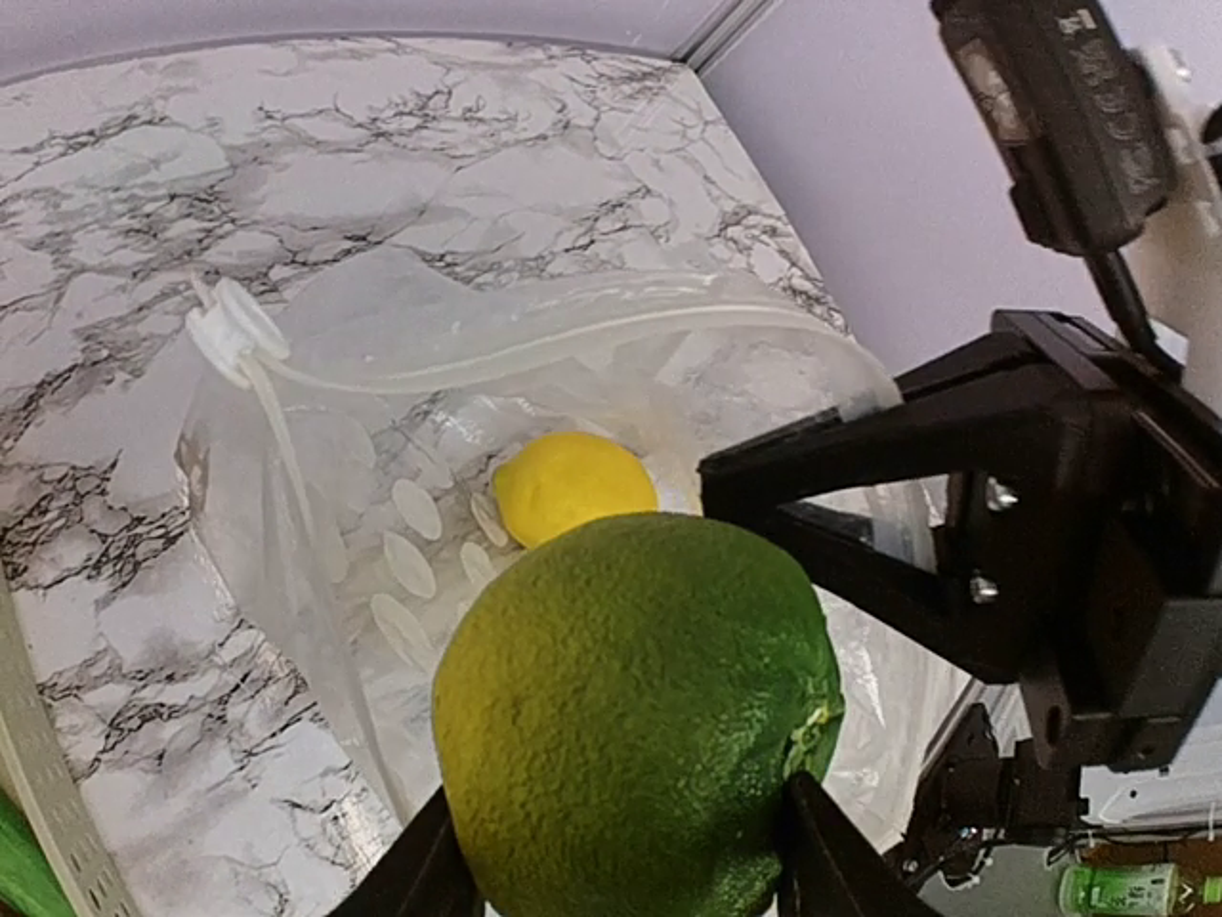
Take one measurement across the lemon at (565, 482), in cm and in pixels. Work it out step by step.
Physical span ≈ 7.0 cm
Endpoints: (499, 503), (638, 461)
Apparent span = √((638 − 499)² + (503 − 461)²) = 145 px
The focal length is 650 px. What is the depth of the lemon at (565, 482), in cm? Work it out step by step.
Depth = focal length × physical span ÷ apparent span = 650 × 7.0 ÷ 145 = 31.4 cm
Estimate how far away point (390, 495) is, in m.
0.305
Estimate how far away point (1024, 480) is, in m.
0.099
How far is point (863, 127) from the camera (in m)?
0.542
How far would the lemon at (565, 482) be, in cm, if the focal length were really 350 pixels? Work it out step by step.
Depth = focal length × physical span ÷ apparent span = 350 × 7.0 ÷ 145 = 16.9 cm
